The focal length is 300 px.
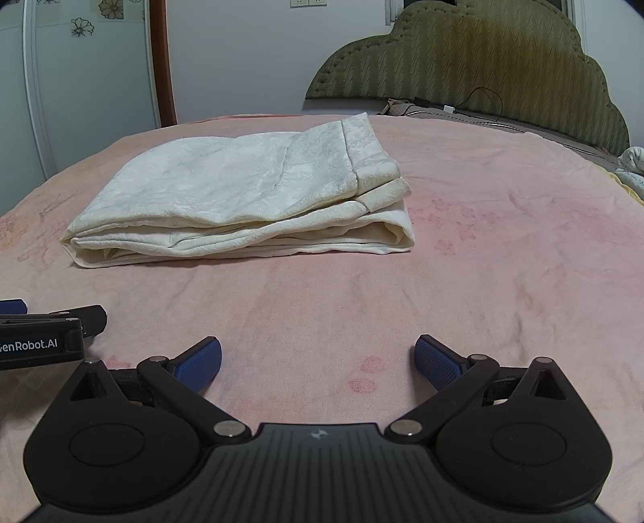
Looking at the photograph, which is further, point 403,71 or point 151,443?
point 403,71

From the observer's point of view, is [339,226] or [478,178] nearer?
[339,226]

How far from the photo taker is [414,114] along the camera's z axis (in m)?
1.01

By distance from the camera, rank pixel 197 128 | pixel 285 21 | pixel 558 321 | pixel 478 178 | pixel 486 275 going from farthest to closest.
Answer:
pixel 285 21 → pixel 197 128 → pixel 478 178 → pixel 486 275 → pixel 558 321

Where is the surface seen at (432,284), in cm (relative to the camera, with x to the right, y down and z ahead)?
(6.5, 0.8, 16.6)

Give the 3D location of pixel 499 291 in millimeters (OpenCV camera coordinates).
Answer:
(109, 12, 160)

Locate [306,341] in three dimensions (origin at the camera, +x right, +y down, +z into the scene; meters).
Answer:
(-0.007, 0.033, 0.137)

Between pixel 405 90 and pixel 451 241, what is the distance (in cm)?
132.3

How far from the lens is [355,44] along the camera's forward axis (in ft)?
3.57

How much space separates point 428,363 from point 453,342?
1.16 inches

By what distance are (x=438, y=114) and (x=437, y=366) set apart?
1.25 metres

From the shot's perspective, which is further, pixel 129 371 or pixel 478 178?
pixel 478 178

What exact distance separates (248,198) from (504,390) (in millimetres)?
186

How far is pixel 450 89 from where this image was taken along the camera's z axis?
1.15 metres

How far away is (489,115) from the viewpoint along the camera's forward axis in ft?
3.93

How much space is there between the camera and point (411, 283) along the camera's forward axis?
0.553 ft

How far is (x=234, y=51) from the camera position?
1.14 metres

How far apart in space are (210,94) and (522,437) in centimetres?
167.1

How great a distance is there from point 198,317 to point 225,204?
0.257ft

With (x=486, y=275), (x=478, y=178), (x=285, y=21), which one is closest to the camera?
(x=486, y=275)

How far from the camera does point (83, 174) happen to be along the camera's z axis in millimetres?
370

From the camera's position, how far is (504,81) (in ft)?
3.50

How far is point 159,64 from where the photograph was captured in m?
1.10
